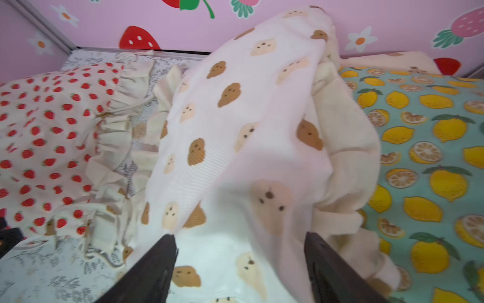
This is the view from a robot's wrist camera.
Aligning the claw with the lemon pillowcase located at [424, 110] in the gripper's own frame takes 197 millimetres right and 41 millimetres up.
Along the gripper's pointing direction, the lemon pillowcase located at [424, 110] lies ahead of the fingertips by 118 millimetres.
